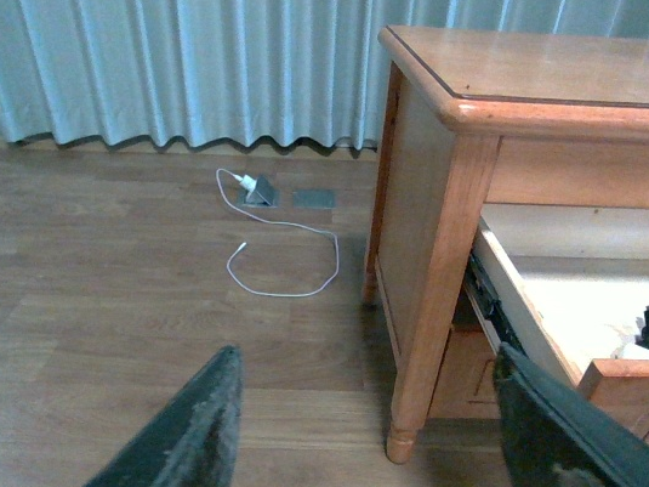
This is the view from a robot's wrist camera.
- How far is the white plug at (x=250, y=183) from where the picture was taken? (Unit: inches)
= 55.5
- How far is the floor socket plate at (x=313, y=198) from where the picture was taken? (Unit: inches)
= 55.7
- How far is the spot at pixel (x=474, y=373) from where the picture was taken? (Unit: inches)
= 21.9
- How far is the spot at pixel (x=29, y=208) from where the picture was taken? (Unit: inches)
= 50.9
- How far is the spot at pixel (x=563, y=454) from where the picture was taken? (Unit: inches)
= 2.8
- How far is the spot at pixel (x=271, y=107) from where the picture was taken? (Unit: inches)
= 64.9
